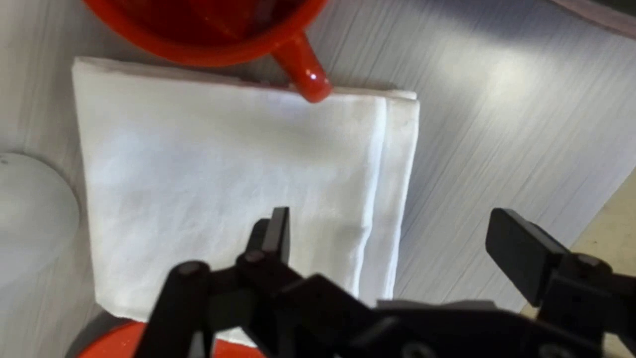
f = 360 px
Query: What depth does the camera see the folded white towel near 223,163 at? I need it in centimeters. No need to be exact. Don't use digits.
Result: Nineteen centimetres.
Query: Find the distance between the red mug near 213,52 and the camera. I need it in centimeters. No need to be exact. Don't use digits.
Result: Thirteen centimetres.
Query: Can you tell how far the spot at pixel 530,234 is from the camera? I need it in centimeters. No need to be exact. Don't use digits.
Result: Thirteen centimetres.
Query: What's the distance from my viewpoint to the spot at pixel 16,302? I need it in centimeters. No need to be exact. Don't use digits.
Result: Twenty-five centimetres.
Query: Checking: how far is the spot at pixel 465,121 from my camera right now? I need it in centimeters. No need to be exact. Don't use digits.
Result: Nineteen centimetres.
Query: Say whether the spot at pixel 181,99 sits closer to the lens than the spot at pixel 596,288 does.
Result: No.
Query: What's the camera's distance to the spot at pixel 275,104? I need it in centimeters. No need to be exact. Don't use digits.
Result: Seventeen centimetres.
